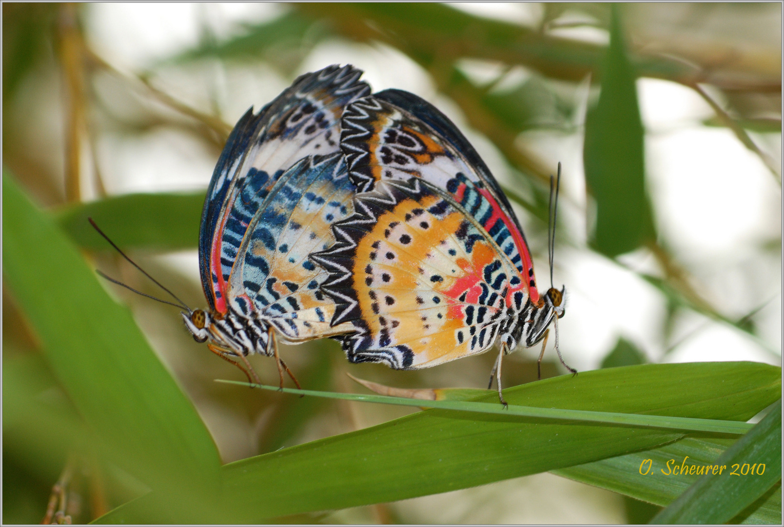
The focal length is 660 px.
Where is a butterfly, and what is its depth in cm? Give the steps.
Location: (276, 223)
Opposite edges: (238, 366), (316, 72)
Size in the image = √((316 - 238)² + (366 - 72)²) = 304 px
Real size ≈ 5.6 cm
Distance from the camera = focal length · real size / size in the image = 660 · 5.6 / 304 = 12.2 cm
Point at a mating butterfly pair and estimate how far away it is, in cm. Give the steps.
Location: (362, 235)
Opposite edges: (207, 188), (559, 298)
Size in the image = √((559 - 207)² + (298 - 188)²) = 369 px
Real size ≈ 6.7 cm
Distance from the camera = focal length · real size / size in the image = 660 · 6.7 / 369 = 12.0 cm
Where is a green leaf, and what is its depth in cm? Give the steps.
Location: (487, 442)
Opposite edges: (106, 517), (778, 376)
Size in the image = √((778 - 106)² + (517 - 376)²) = 687 px
Real size ≈ 9.5 cm
Distance from the camera = focal length · real size / size in the image = 660 · 9.5 / 687 = 9.1 cm
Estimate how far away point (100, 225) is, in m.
0.137
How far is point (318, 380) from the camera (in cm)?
16.5
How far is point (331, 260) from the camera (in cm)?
11.8
